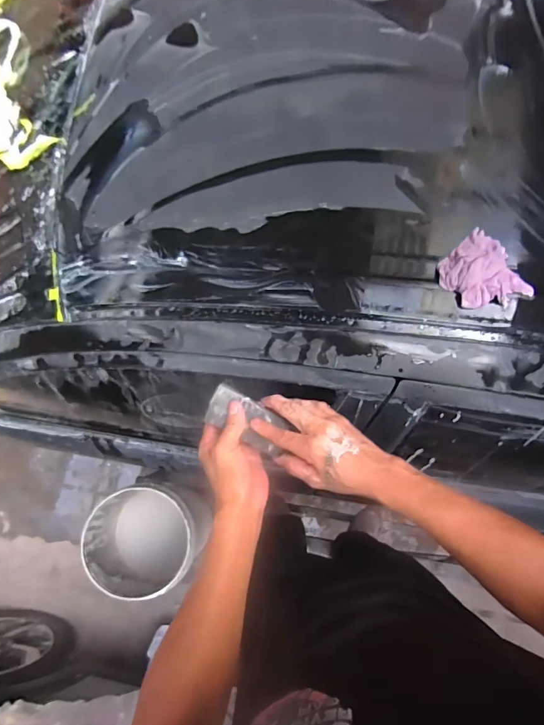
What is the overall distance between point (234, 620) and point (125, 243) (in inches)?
23.13

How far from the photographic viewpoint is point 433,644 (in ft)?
1.05

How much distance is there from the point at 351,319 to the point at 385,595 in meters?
0.38

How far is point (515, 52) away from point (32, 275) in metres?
0.90

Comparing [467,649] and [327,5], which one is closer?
[467,649]

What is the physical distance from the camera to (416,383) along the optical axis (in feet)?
1.89

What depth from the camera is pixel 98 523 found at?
1079mm

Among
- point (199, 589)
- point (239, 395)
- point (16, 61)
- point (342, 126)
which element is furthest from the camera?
point (16, 61)

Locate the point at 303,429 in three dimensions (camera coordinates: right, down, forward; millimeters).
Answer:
(39, 83, 440)

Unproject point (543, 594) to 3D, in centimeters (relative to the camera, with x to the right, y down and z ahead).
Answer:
(25.0, 21.4, 31.1)

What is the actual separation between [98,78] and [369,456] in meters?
0.84

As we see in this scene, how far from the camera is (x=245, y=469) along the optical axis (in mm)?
427

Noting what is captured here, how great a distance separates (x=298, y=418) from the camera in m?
0.45

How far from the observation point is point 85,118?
0.76 meters

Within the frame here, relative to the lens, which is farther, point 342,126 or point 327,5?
point 327,5

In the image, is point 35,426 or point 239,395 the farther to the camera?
point 35,426

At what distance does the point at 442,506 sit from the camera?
0.37 metres

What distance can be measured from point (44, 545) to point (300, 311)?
6.086 feet

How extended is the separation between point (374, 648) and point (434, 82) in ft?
2.56

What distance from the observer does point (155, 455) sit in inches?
39.99

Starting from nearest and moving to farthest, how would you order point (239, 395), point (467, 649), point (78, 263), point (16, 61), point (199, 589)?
point (467, 649) < point (199, 589) < point (239, 395) < point (78, 263) < point (16, 61)

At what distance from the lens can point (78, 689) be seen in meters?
1.29

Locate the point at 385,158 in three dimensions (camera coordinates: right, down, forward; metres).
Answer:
(0.182, -0.315, 0.620)
